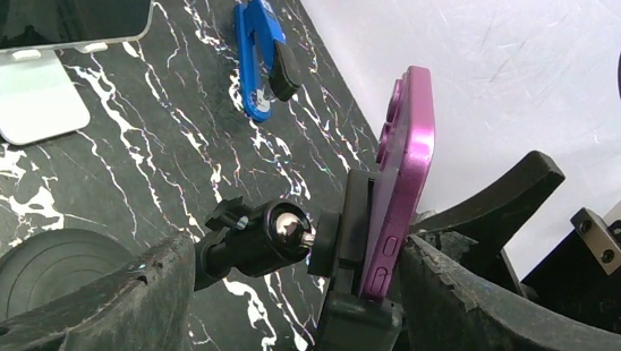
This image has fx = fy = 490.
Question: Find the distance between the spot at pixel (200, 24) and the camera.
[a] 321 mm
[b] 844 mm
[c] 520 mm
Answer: c

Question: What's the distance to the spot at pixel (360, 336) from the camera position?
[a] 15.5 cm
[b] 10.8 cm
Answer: a

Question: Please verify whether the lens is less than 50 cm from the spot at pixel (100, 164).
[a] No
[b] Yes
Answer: b

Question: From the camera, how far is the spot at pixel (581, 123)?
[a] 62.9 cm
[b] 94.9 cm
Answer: a

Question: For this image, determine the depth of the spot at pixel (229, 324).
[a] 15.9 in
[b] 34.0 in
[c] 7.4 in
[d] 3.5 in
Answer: a

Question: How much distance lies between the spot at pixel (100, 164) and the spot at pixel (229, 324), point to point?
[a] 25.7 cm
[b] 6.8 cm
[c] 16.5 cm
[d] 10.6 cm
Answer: c

